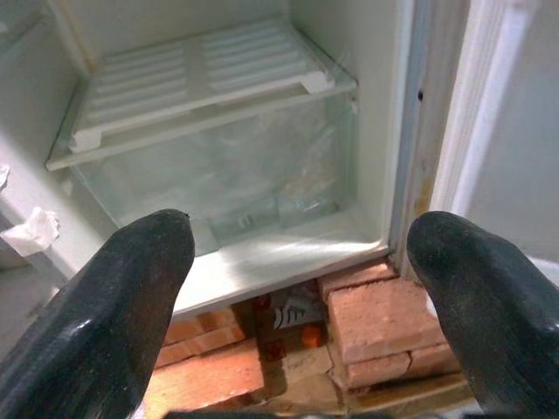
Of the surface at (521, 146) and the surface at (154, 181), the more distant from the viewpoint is the surface at (154, 181).
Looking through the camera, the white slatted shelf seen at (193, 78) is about 45.4 cm away.
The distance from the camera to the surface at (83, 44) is 54.6 cm.
